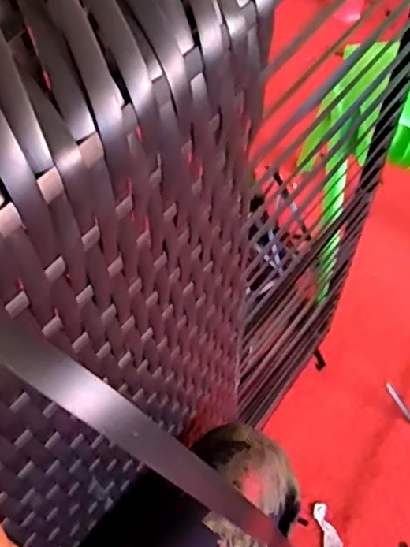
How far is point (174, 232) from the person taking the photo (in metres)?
0.271

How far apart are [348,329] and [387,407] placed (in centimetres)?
13.1

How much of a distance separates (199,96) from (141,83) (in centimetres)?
3.1

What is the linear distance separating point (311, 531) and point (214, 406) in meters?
0.347

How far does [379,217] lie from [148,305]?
75.7 centimetres

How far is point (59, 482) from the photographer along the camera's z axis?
1.035 feet

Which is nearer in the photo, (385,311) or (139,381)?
(139,381)

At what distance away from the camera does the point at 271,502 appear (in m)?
0.432

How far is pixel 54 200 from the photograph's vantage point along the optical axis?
0.186 metres

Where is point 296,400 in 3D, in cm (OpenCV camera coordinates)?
(13.6, 18.9, 84.2)

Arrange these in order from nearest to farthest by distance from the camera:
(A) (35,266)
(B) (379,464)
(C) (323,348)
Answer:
1. (A) (35,266)
2. (B) (379,464)
3. (C) (323,348)

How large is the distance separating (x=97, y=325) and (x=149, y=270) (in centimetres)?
3.6

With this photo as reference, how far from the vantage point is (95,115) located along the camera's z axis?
0.192 meters

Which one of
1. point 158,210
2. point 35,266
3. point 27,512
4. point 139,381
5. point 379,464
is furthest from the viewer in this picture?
point 379,464

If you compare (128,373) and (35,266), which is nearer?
(35,266)

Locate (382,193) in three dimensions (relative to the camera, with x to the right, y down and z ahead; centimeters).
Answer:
(30.7, -13.8, 99.8)

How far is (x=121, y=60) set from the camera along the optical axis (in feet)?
0.654

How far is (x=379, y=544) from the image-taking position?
0.717m

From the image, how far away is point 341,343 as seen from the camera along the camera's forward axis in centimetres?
86.2

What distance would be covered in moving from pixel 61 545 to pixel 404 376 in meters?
0.612

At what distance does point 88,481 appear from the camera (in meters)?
0.355

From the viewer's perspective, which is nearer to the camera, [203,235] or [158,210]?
[158,210]

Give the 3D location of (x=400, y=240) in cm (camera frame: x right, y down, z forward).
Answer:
(32.6, -5.5, 94.8)
